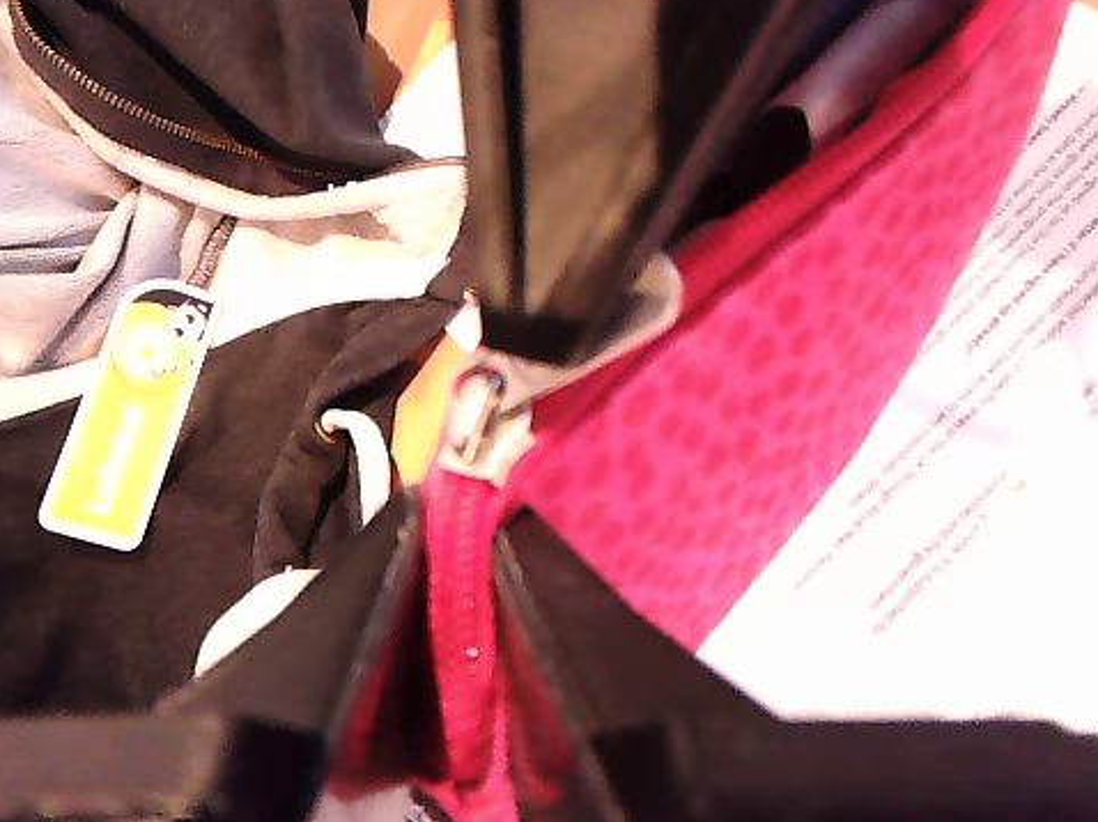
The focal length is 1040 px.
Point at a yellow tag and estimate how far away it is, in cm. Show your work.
Pixel: (104, 490)
Endpoints: (85, 539), (180, 285)
Apparent size = √((180 - 85)² + (539 - 285)²) = 271 px
True size ≈ 10.0 cm
Depth = focal length × true size / apparent size = 1040 × 10.0 / 271 = 38.4 cm
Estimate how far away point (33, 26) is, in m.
0.386
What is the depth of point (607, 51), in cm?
9.2
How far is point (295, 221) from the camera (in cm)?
41.2
